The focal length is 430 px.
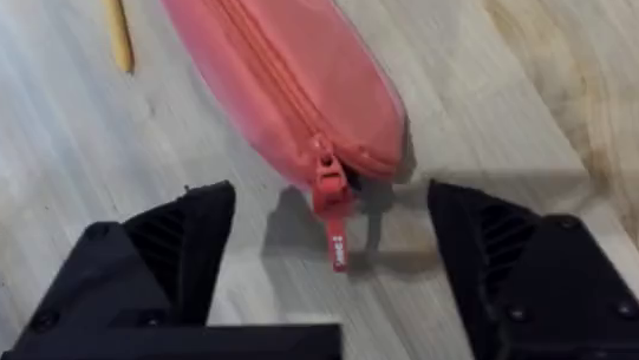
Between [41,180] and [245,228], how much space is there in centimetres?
16.9

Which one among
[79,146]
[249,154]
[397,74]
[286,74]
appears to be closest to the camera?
[286,74]

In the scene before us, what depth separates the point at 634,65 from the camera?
0.710ft

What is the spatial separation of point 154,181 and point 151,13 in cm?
11.5

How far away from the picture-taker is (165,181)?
0.980 feet

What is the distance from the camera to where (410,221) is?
254 millimetres

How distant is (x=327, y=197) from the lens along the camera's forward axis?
220 mm

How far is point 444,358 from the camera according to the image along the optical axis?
0.833 feet

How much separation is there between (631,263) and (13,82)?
0.426 metres

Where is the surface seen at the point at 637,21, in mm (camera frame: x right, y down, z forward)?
(163, -81, 215)

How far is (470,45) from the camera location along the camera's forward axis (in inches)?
9.36

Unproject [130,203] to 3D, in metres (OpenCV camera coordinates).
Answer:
(-0.133, 0.016, 0.308)

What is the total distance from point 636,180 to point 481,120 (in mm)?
83

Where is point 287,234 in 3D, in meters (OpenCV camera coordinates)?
(-0.020, 0.034, 0.276)

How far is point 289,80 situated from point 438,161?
0.320 feet

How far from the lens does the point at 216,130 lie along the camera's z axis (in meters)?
0.285

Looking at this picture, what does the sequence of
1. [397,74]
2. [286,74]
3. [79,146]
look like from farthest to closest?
[79,146] → [397,74] → [286,74]

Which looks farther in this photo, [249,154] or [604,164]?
[249,154]

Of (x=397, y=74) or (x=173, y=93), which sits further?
(x=173, y=93)

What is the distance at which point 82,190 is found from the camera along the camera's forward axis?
31.9cm

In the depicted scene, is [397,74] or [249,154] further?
[249,154]

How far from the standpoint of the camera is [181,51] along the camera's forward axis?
0.948 feet

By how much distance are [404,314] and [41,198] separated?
0.277m
